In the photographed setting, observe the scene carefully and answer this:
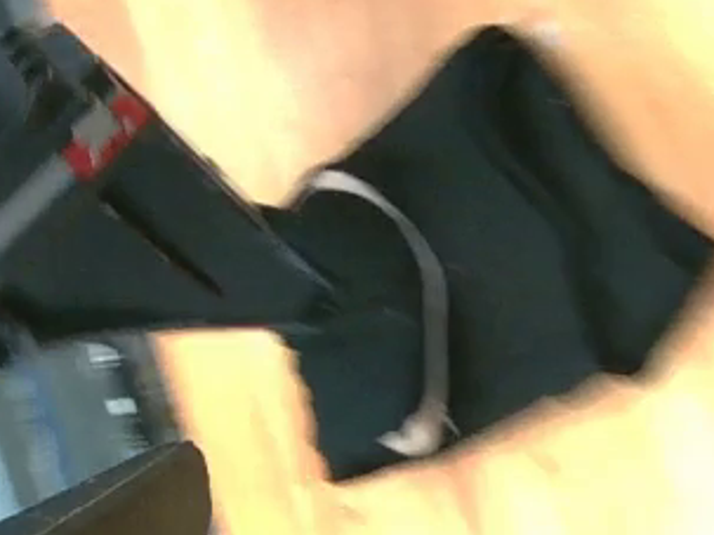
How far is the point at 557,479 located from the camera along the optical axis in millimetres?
281

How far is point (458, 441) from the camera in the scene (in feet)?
0.980

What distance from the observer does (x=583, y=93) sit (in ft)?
0.866

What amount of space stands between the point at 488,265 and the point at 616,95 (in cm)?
5.7

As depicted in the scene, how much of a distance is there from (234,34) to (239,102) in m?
0.023

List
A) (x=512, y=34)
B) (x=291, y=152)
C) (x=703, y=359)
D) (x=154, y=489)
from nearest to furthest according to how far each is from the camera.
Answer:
(x=154, y=489)
(x=703, y=359)
(x=512, y=34)
(x=291, y=152)

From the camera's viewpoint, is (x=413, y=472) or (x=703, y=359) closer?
(x=703, y=359)

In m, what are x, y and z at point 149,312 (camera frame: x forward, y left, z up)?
(0.273, 0.051, -0.012)

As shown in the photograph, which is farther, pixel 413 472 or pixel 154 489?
pixel 413 472

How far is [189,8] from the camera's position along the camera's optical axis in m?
0.377

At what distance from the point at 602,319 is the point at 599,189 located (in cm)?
3.4

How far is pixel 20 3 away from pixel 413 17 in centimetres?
21.8

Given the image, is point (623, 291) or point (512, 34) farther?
point (512, 34)

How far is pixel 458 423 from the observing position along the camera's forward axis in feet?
0.951

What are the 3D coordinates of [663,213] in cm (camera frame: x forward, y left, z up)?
(24.7, -7.7, 1.4)

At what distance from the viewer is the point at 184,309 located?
0.277 meters

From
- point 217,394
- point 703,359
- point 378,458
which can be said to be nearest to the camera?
point 703,359

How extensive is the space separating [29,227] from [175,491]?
0.376 feet

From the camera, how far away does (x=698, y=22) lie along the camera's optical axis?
0.783ft

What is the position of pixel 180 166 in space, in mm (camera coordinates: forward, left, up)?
(262, 42, 24)

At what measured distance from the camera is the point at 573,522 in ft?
0.913

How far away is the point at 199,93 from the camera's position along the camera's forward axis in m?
0.378

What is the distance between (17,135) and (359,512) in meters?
0.168
